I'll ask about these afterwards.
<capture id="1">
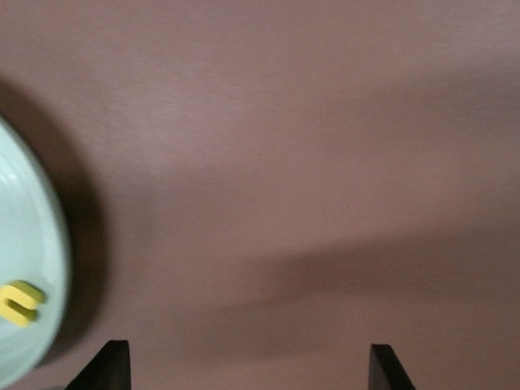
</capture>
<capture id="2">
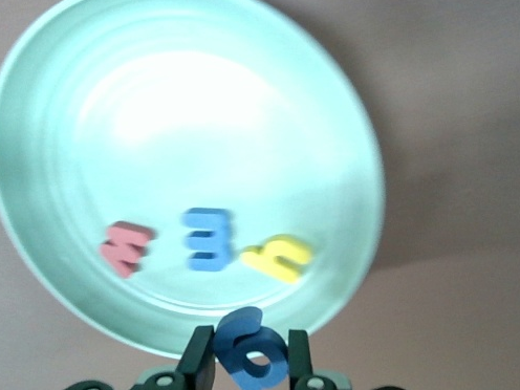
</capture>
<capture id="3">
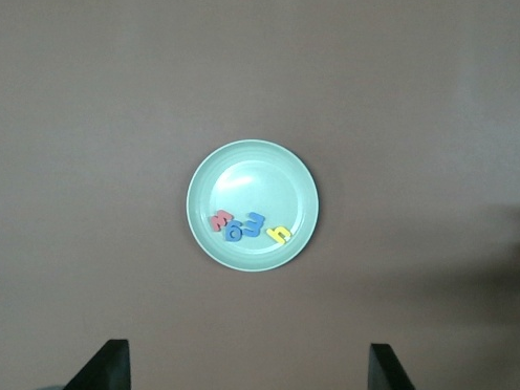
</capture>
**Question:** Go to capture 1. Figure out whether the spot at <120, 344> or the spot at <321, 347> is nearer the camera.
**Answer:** The spot at <120, 344>

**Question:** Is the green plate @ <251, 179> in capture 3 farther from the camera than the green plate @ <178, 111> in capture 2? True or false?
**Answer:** True

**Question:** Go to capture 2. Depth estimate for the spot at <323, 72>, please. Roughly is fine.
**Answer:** Approximately 171 mm

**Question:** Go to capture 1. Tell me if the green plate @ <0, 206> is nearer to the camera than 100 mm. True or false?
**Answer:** False

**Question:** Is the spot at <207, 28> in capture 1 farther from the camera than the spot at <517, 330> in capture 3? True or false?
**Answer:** False

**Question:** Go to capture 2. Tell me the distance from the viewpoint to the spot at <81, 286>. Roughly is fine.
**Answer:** Approximately 245 mm

